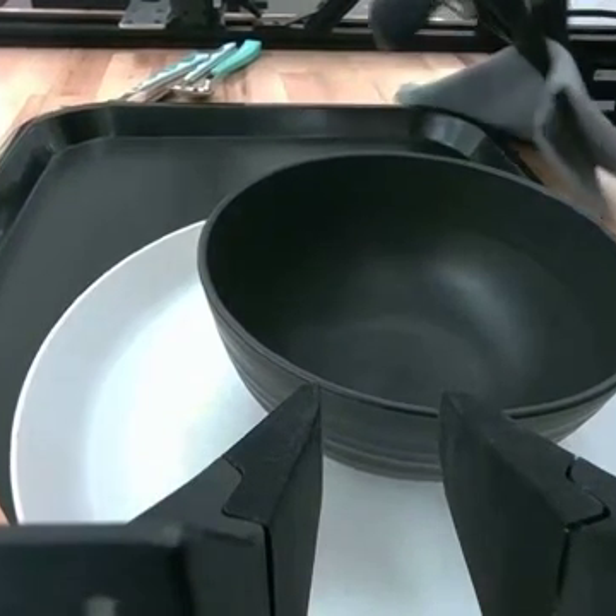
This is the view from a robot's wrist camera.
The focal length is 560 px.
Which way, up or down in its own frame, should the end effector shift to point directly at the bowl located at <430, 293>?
down

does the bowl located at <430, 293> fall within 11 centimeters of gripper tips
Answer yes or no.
no

